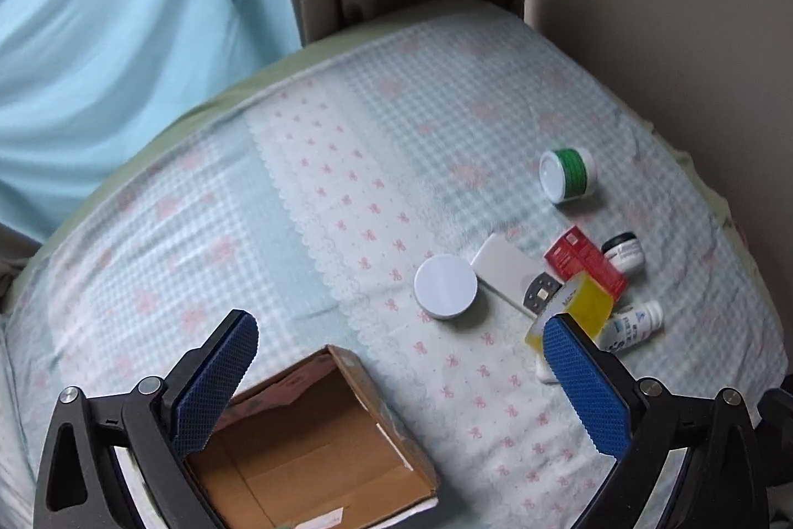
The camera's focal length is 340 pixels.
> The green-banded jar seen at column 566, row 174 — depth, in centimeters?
37.7
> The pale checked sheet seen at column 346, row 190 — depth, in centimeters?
45.5
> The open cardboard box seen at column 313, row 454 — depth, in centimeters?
31.2
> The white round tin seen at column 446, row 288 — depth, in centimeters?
36.6
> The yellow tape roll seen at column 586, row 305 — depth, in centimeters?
25.5
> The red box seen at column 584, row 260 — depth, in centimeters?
33.2
